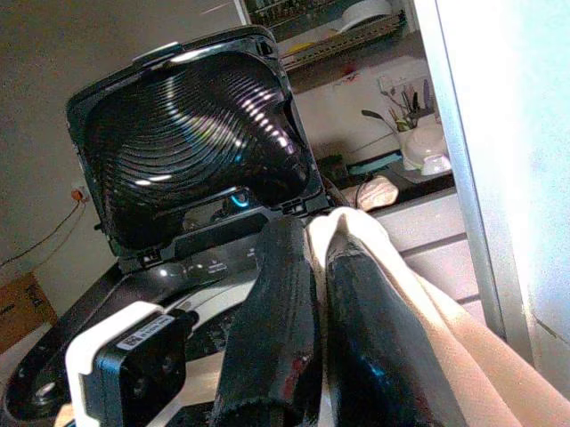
Depth reading at the surface at [362, 276]? Reply in plain English. Answer: 2.8 inches.
Which object lies further away from the lens, the surface at [451, 345] or the surface at [349, 217]? Reply in plain English. Answer: The surface at [349, 217], it's more distant.
Give the depth of the surface at [495, 164] relative to the camera. Reply in plain English. Answer: Roughly 9.9 inches.
farther from camera: the surface at [429, 30] or the surface at [525, 102]? Reply in plain English. Answer: It would be the surface at [429, 30].
